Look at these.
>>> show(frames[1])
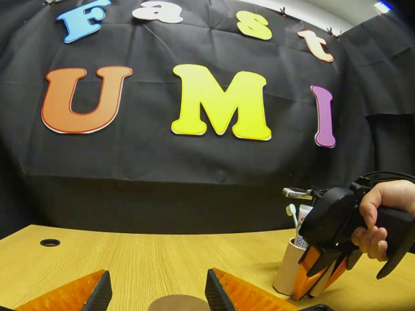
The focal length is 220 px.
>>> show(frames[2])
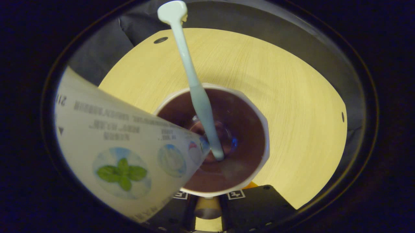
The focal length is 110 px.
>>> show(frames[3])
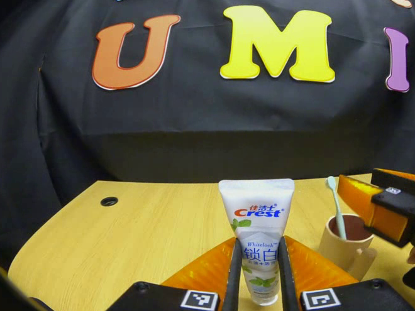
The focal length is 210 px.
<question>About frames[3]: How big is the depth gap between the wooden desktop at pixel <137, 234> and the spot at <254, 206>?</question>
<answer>25.2 cm</answer>
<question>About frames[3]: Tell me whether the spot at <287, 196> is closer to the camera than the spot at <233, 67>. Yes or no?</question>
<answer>yes</answer>
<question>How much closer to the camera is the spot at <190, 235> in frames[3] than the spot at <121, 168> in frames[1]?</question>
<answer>21.1 cm</answer>
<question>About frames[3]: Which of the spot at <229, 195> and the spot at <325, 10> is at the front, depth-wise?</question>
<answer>the spot at <229, 195></answer>
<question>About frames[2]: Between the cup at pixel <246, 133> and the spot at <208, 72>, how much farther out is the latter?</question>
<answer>7.8 cm</answer>
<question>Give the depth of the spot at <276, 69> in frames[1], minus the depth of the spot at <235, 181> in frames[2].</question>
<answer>76.6 cm</answer>
